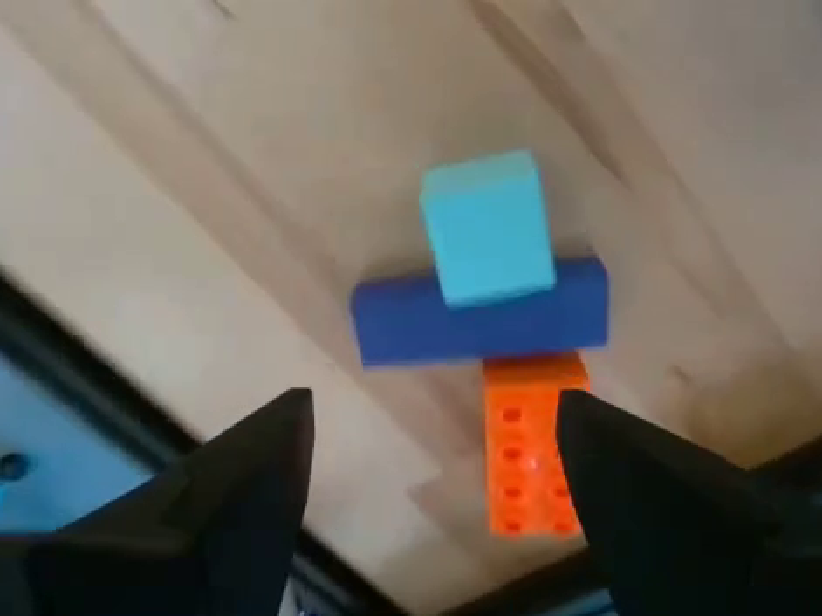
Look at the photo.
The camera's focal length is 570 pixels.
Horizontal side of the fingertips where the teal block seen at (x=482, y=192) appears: right
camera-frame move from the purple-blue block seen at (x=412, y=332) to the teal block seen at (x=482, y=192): 16 mm right, 35 mm up and 31 mm back
